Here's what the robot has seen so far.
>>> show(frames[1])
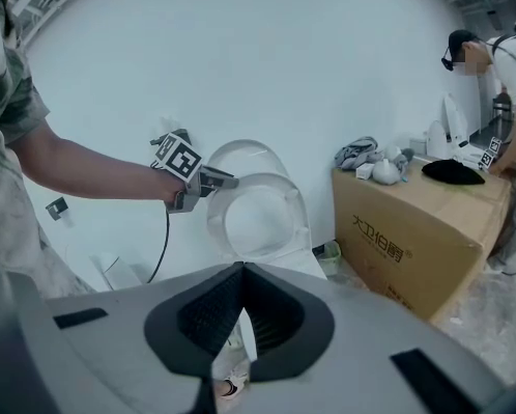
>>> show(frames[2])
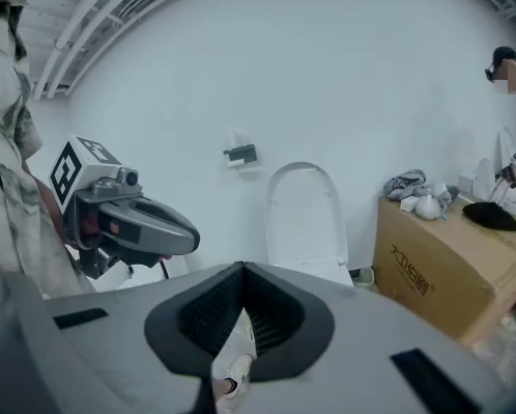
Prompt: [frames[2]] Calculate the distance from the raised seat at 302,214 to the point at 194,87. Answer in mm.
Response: 1112 millimeters

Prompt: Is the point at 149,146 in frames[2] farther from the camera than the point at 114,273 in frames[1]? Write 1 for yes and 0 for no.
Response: 1

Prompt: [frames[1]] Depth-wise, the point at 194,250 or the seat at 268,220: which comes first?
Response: The seat at 268,220

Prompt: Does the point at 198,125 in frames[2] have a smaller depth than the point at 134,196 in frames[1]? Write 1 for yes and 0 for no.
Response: 0

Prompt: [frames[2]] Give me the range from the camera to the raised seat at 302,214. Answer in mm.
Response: 827 millimeters

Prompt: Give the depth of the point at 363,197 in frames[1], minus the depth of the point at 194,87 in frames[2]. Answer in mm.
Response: -118 millimeters

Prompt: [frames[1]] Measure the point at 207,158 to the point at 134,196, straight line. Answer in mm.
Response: 590 millimeters

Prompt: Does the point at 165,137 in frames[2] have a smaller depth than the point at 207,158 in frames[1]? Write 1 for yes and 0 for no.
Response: 0

